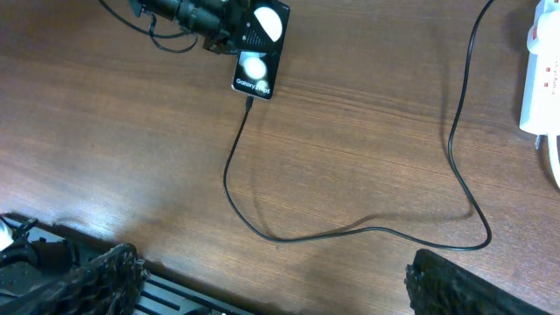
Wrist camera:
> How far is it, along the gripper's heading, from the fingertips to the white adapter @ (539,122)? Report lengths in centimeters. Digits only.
28.0
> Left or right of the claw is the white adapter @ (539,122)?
right
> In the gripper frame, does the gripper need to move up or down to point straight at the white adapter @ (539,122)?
down
